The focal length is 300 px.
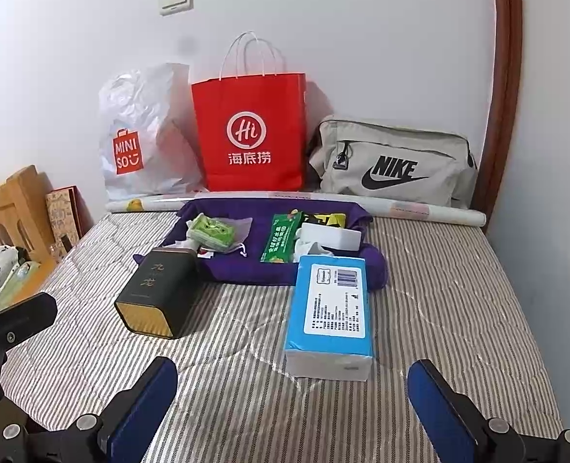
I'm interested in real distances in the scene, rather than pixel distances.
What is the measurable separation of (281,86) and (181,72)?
0.787 feet

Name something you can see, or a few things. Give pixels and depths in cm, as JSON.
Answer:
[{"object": "blue tissue pack", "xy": [330, 311], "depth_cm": 31.7}]

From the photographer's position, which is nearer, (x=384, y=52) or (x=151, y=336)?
(x=151, y=336)

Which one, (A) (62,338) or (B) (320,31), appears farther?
(B) (320,31)

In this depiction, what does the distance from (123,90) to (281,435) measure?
2.362ft

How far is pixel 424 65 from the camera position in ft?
1.946

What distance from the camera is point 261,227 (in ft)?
1.878

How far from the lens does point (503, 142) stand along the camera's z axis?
0.603m

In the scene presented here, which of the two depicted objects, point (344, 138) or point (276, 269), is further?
point (344, 138)

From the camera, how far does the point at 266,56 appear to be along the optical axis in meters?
0.633

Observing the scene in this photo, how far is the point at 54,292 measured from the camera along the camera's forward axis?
44.5 centimetres

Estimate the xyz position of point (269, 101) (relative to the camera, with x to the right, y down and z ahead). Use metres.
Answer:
(-0.033, -0.273, 0.585)

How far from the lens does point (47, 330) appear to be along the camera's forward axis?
0.366 m

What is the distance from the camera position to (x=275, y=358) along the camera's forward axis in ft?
1.092

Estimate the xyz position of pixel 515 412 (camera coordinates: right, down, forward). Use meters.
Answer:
(0.285, 0.207, 0.234)

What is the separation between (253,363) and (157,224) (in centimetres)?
42.1

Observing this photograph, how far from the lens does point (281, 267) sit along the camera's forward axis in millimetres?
426

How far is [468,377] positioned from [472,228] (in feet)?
1.282
